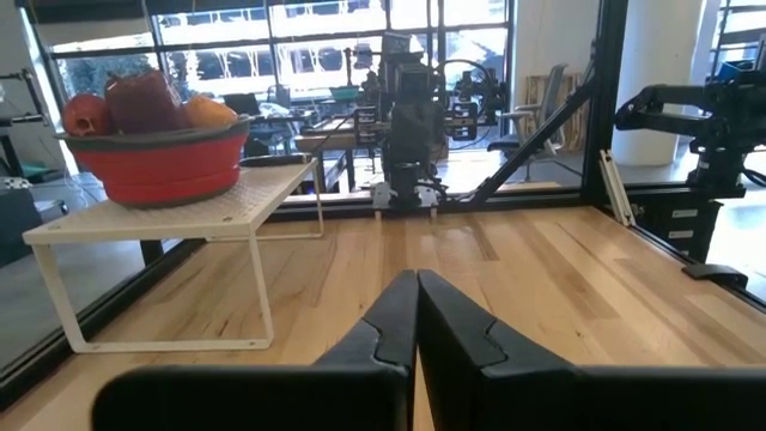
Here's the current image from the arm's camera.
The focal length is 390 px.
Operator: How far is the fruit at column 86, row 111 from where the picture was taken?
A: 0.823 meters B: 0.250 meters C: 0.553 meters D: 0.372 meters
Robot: D: 0.372 meters
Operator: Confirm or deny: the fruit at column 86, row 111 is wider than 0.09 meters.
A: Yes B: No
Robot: B: No
